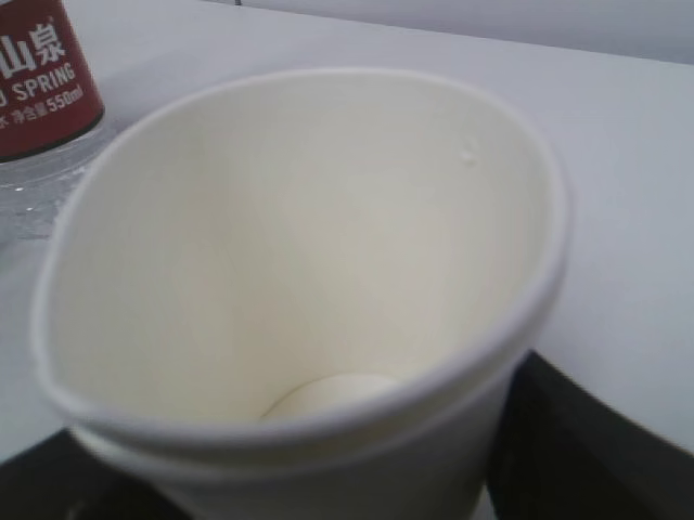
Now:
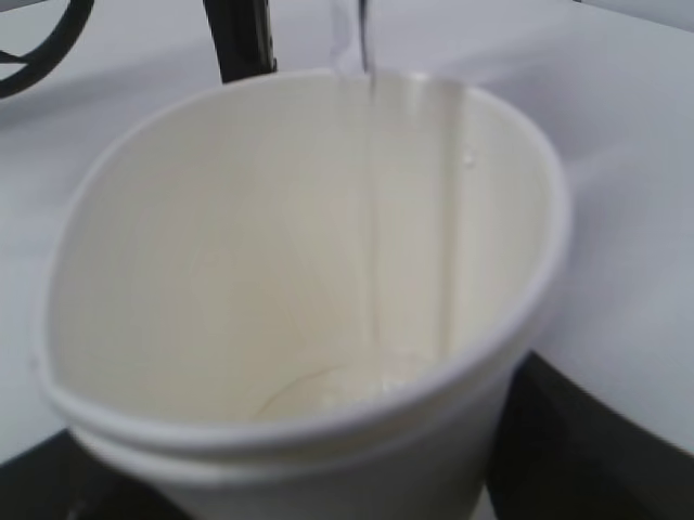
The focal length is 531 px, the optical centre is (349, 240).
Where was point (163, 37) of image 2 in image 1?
out of view
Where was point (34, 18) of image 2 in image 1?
out of view
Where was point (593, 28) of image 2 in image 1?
[251, 24]
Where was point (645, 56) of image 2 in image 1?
[287, 40]
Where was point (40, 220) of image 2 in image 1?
out of view
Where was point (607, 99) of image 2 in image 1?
[251, 74]
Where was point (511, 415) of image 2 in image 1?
on the gripper
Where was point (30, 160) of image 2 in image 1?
out of view
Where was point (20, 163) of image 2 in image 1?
out of view
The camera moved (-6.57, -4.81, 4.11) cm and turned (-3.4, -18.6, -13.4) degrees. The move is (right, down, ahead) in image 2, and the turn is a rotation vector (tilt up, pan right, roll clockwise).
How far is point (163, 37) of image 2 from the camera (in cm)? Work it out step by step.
In image 1: out of view, so can't triangulate
Depth by eye ≈ 47.1 cm
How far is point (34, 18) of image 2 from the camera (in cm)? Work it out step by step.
In image 1: out of view, so can't triangulate
Depth by eye ≈ 54.6 cm
